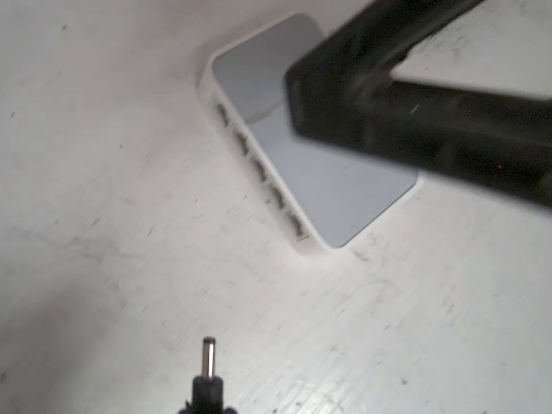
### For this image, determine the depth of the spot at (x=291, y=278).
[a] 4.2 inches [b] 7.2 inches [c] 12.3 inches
b

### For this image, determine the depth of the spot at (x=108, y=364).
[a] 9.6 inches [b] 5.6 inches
b

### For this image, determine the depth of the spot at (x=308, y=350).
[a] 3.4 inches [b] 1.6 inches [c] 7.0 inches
c

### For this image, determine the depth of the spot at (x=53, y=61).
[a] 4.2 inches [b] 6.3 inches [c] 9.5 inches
b

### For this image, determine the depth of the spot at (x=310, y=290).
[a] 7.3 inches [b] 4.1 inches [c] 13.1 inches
a

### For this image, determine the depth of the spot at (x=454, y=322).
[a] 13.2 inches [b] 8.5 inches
b

